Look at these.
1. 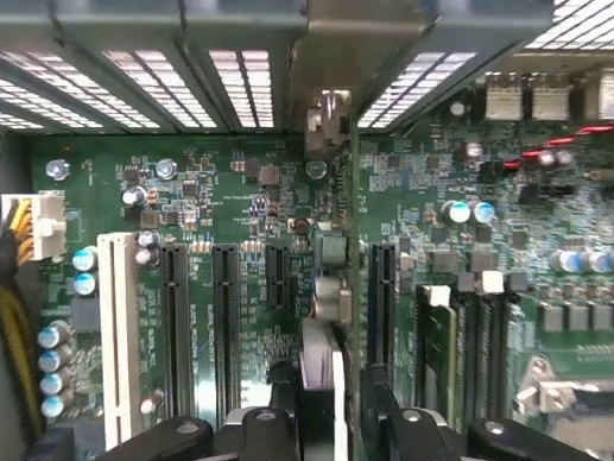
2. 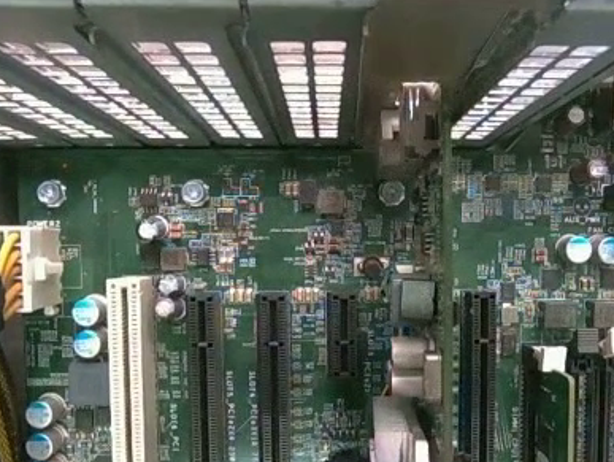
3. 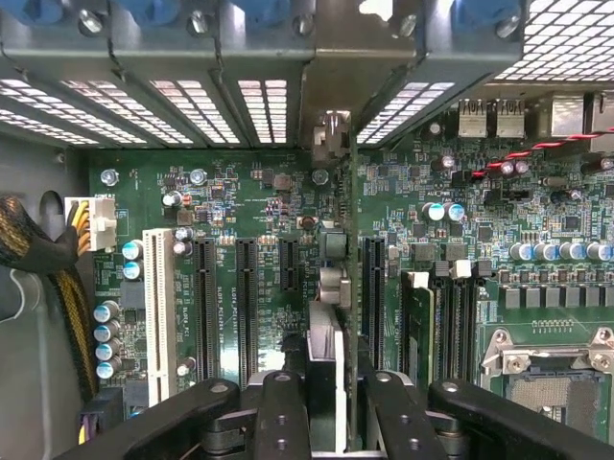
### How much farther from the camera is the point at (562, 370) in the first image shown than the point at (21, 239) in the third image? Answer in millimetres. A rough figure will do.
79mm

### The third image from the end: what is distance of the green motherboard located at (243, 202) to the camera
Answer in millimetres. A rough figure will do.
185mm

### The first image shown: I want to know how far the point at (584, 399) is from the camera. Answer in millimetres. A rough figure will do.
194mm

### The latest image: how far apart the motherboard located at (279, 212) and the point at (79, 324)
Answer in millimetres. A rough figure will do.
105mm

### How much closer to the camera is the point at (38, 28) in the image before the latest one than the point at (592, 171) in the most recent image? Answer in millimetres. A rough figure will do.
94mm

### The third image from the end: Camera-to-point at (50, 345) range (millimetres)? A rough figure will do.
176mm

